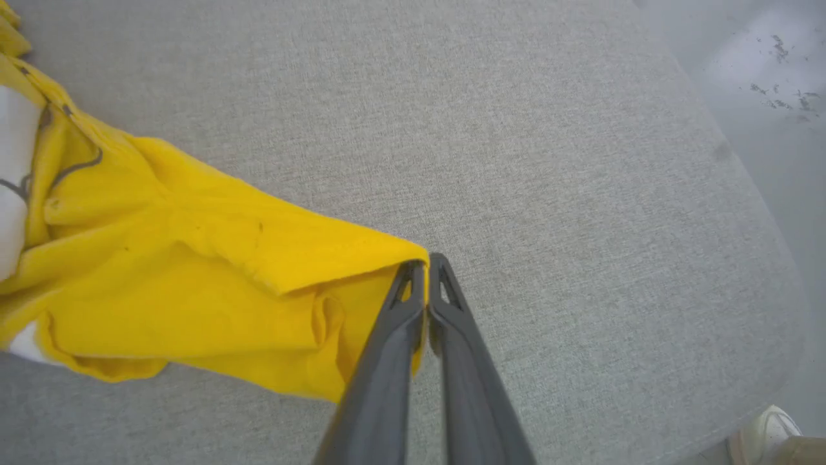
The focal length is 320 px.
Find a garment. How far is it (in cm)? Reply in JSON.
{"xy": [179, 270], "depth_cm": 13.8}
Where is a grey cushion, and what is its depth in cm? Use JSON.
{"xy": [492, 128], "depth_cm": 18.8}
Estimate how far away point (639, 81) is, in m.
0.211
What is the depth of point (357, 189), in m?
0.172
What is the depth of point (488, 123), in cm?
18.9
